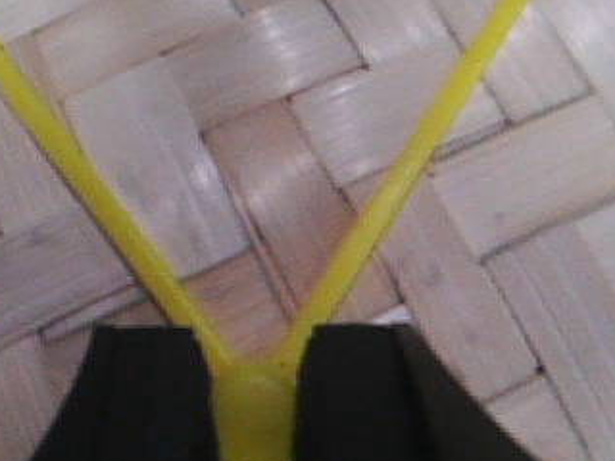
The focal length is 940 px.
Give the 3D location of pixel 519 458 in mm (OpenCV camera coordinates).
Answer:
(18, 20, 87)

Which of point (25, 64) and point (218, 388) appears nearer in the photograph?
point (218, 388)

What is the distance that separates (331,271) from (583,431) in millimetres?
42

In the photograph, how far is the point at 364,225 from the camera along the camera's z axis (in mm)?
143

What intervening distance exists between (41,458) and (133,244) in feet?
0.19

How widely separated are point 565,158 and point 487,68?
0.02 meters

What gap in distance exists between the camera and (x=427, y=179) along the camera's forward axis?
0.476ft

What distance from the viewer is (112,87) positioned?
0.15 metres

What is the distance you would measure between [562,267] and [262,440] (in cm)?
5.2

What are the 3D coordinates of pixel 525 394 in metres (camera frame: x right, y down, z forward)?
(0.031, 0.023, 0.142)

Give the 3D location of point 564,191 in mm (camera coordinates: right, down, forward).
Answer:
(39, -6, 147)

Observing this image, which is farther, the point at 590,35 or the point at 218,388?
the point at 590,35

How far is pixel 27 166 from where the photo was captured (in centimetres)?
14.7

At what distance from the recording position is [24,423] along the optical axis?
14.1 centimetres

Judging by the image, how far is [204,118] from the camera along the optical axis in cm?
14.5

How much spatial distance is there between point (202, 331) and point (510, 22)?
68 millimetres

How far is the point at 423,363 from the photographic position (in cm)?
10.4

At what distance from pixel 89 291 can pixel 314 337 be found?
0.04m

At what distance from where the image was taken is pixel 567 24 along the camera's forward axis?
15.3 cm

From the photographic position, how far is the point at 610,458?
0.471ft
